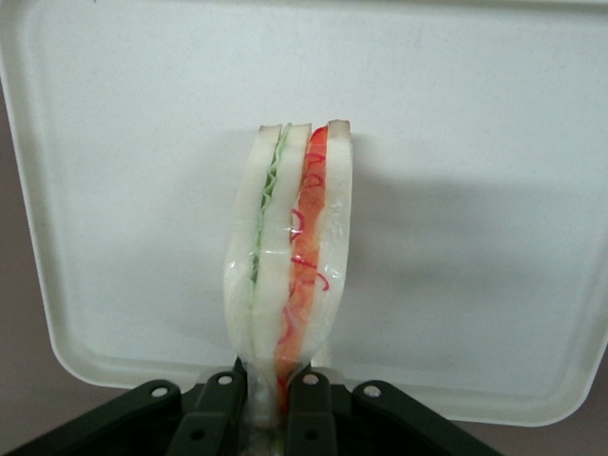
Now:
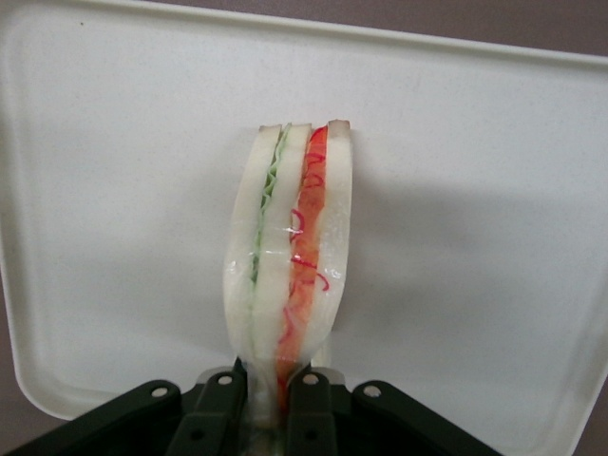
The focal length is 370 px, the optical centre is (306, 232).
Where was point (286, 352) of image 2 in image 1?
moved
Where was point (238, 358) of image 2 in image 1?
on the gripper
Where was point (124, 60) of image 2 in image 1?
[137, 33]
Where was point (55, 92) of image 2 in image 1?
[73, 69]
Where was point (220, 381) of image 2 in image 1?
on the gripper
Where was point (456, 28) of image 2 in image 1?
out of view
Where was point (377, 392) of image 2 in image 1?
on the gripper
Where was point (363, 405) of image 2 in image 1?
on the gripper
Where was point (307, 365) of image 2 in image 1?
on the gripper
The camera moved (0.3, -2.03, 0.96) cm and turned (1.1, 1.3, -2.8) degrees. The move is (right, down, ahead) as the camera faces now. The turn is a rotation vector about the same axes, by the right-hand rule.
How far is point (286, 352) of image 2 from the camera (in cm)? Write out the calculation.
Match in image 1: it moved, so can't triangulate
Estimated depth ≈ 12.2 cm
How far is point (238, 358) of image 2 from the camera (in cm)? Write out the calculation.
Match in image 1: it moves with the camera, so can't triangulate
Estimated depth ≈ 13.2 cm
